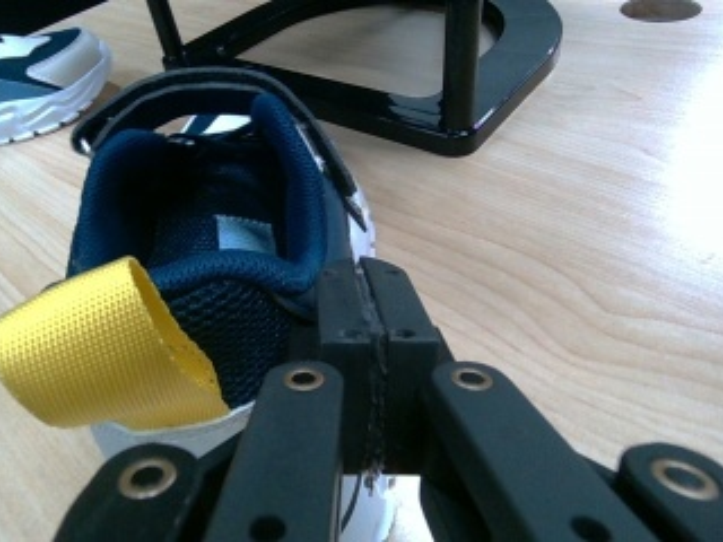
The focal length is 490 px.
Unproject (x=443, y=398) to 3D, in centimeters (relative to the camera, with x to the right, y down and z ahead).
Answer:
(1.1, 1.7, 6.8)

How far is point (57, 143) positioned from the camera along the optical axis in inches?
12.79

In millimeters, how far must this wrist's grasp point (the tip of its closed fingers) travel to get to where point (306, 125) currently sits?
47

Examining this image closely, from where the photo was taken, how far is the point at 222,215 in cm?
15.7

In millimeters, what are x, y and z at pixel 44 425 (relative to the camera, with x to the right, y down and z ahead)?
(-120, 59, 174)

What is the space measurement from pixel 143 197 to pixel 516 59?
259 millimetres

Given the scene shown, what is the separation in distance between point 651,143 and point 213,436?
0.26m

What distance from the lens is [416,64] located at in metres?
0.35

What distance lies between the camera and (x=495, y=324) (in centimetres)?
19.2

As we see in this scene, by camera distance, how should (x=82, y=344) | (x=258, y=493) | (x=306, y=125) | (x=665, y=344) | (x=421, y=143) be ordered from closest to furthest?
1. (x=258, y=493)
2. (x=82, y=344)
3. (x=306, y=125)
4. (x=665, y=344)
5. (x=421, y=143)

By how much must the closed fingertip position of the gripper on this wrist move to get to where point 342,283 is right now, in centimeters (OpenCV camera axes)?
(-0.2, -0.4, -1.8)

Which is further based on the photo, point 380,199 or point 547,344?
point 380,199

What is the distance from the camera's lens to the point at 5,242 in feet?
0.83

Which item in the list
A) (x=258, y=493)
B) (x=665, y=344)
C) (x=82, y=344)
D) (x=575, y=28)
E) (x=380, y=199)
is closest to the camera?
(x=258, y=493)

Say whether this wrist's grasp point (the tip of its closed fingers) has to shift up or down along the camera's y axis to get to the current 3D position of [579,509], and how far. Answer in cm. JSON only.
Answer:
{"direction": "down", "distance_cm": 1.7}

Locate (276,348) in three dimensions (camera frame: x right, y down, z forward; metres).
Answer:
(-0.018, 0.017, 0.104)

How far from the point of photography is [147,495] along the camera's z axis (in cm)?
5.1

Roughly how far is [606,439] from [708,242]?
0.11m

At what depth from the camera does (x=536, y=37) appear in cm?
33.2

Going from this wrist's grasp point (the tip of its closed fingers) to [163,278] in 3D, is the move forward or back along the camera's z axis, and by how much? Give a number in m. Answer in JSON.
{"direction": "back", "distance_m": 0.023}

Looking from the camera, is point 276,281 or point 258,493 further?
point 276,281

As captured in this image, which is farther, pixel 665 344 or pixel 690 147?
pixel 690 147

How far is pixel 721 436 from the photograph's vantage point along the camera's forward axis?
15.8cm

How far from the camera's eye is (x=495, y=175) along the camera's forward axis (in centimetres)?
25.5

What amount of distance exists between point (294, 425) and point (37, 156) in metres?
0.35

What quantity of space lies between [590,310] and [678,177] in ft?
0.32

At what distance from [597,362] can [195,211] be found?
0.480ft
